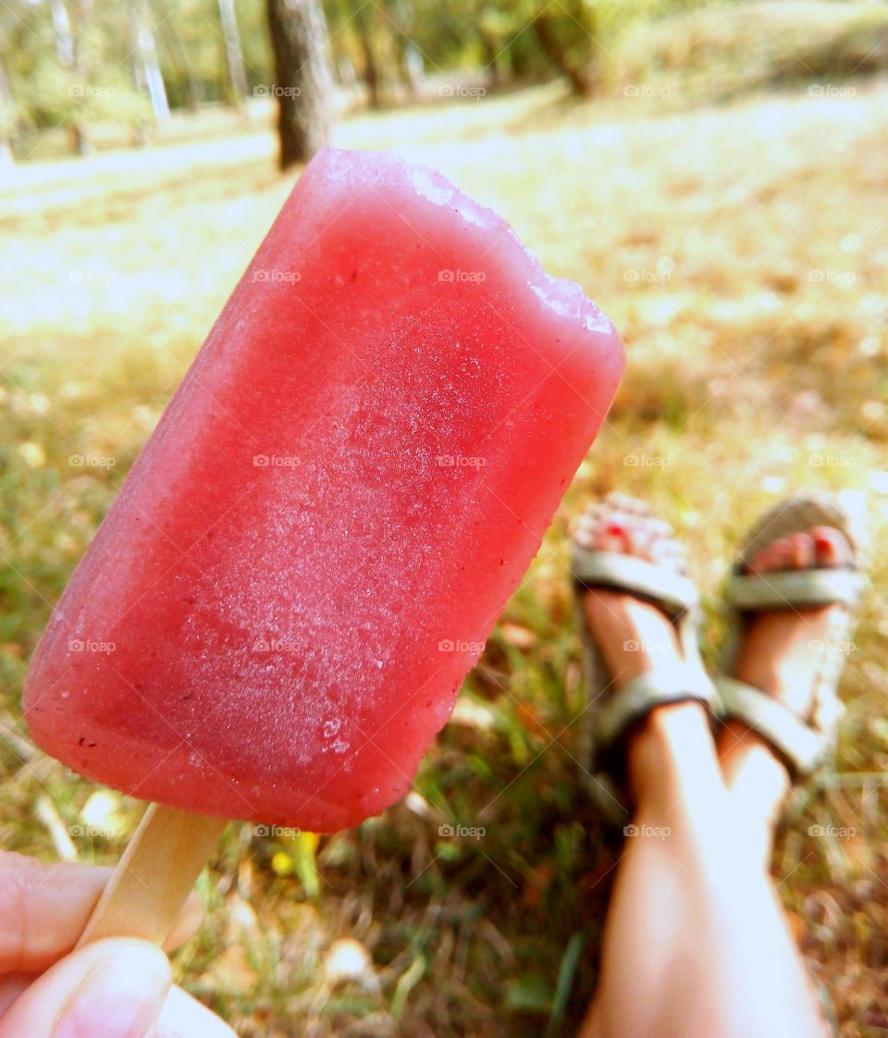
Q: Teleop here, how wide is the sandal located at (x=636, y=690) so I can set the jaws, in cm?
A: approximately 8.2 centimeters
